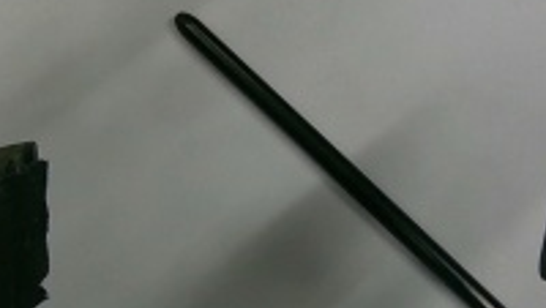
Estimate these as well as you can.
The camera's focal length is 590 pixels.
So how far away from us is the paintbrush at pixel (372, 203) in this picture?
It's roughly 14.2 centimeters from the lens.
What distance separates the point at (427, 74) from the camera?
Roughly 14.8 centimeters.
what is distance of the point at (118, 34) to the camera
14.7 centimeters from the camera.
